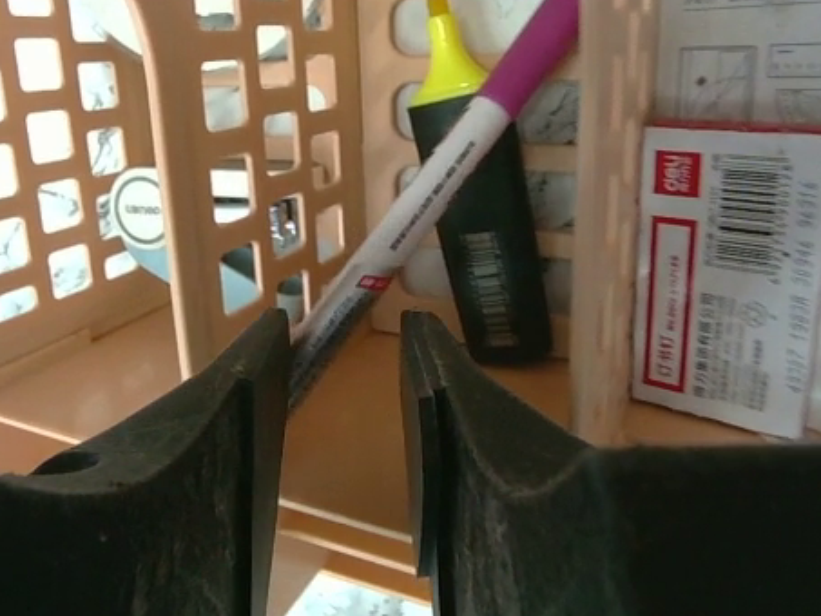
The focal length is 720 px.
fingertip distance (the purple cap)	8.2 cm
